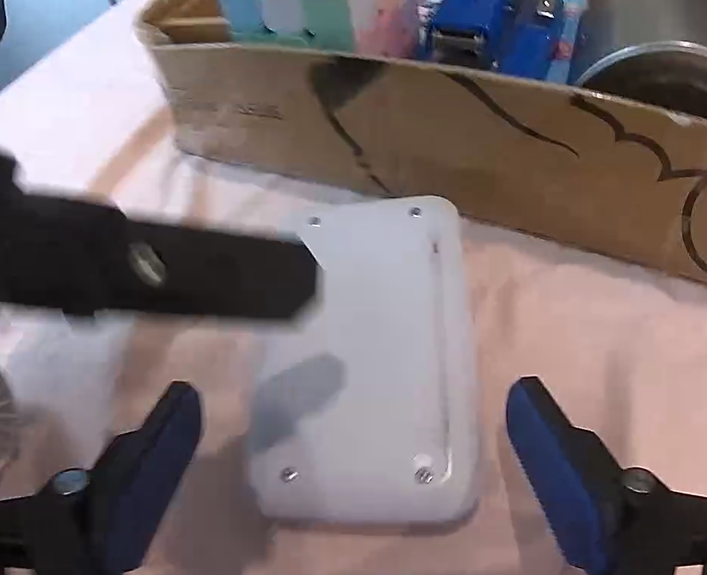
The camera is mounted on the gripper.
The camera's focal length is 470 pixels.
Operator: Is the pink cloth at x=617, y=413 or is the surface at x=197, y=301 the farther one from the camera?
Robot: The pink cloth at x=617, y=413.
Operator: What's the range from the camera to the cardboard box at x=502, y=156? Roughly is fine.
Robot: 15 cm.
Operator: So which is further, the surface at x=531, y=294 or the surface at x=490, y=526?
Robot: The surface at x=531, y=294.
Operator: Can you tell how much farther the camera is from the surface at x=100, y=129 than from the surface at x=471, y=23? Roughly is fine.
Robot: 18 cm.
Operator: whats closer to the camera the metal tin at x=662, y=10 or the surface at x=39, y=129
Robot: The metal tin at x=662, y=10.
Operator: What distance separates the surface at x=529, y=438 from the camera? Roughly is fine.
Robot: 10 cm.
